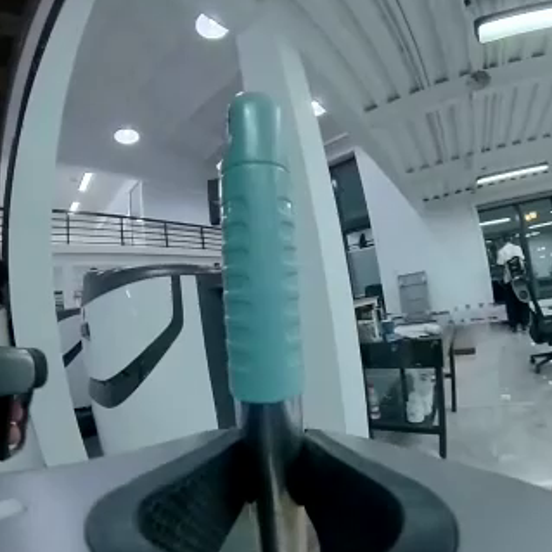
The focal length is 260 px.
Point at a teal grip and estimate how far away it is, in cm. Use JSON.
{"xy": [260, 229], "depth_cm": 8.4}
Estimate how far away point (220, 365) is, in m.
1.03
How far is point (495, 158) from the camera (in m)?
3.00
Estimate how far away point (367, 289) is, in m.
6.48
